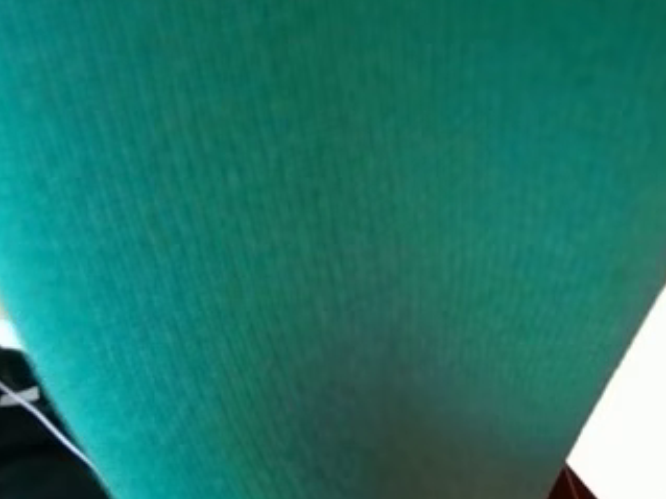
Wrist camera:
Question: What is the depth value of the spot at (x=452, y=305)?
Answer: 5.3cm

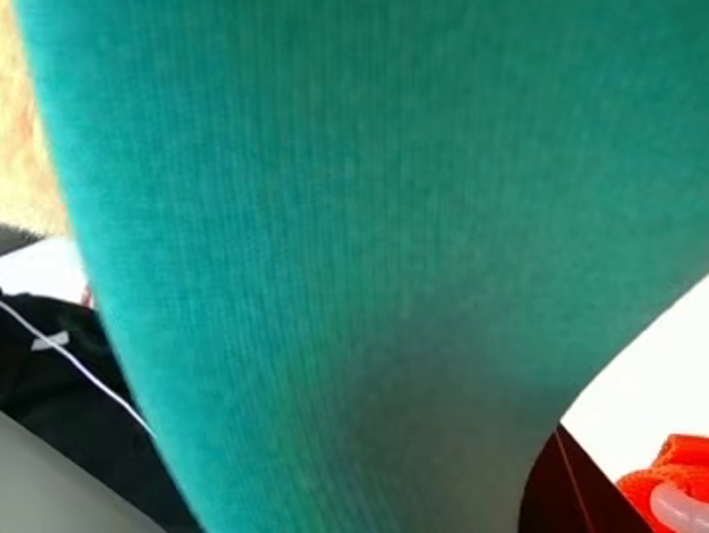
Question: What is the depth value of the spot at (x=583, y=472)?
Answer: 7.1cm

